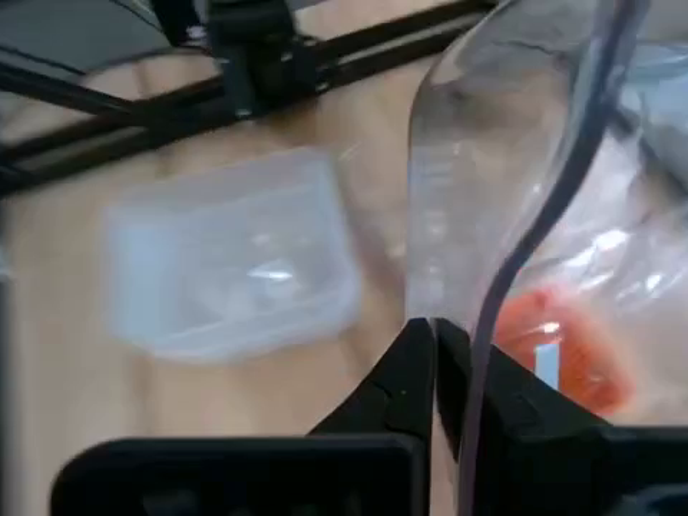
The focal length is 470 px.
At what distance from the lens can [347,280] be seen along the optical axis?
0.489m

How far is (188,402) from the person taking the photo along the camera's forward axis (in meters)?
0.453

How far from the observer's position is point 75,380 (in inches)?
18.82

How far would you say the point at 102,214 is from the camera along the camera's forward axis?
571 mm

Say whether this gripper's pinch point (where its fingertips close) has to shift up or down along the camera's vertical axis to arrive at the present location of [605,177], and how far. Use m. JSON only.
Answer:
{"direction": "up", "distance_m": 0.111}

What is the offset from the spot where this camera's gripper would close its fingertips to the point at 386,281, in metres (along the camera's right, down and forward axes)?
(0.024, 0.007, 0.379)

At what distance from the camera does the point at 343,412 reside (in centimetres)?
6.4

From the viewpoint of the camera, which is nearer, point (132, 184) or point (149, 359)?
point (149, 359)

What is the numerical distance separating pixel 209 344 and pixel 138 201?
0.707 ft

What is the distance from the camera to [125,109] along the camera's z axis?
573 millimetres

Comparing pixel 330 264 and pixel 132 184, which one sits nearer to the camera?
pixel 330 264

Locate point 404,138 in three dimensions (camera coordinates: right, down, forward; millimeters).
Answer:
(77, -149, 573)

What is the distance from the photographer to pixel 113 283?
521mm

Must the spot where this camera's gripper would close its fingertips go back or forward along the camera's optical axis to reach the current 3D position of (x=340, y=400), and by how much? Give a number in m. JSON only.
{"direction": "forward", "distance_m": 0.328}

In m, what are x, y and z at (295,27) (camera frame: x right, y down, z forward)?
(-0.056, -0.275, 0.558)

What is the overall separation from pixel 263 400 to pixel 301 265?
144mm

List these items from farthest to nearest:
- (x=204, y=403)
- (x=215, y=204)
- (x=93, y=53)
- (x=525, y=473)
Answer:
(x=93, y=53)
(x=215, y=204)
(x=204, y=403)
(x=525, y=473)

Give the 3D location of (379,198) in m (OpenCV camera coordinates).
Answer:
(0.042, -0.069, 0.536)

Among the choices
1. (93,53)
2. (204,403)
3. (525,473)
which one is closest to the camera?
(525,473)

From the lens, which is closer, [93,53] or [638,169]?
[638,169]

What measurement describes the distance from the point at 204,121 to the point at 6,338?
1.064 ft

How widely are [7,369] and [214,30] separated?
1.350 ft

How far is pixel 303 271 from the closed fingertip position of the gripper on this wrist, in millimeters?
402

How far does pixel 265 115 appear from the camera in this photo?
0.616 metres

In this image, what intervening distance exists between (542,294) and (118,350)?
42.5cm

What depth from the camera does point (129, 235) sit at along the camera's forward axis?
54.7 cm

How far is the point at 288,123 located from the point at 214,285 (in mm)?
233
